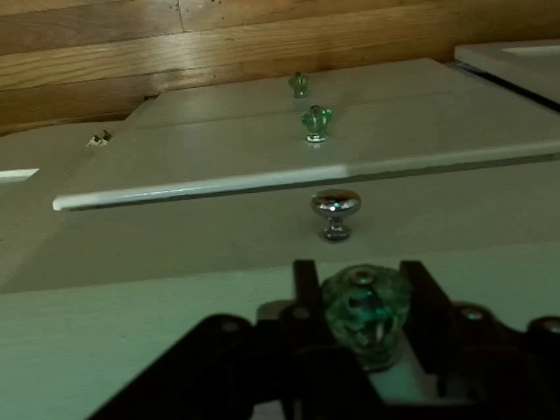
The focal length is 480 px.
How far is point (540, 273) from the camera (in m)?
0.238
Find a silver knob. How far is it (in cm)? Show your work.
Pixel: (335, 213)
Edges: (336, 189), (336, 241)
Span in pixels = 241 - 189 = 52 px
Physical span ≈ 3.2 cm
Depth = focal length · physical span / span in pixels = 480 · 3.2 / 52 = 29.5 cm
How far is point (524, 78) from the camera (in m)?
0.583
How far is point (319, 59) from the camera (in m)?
0.824
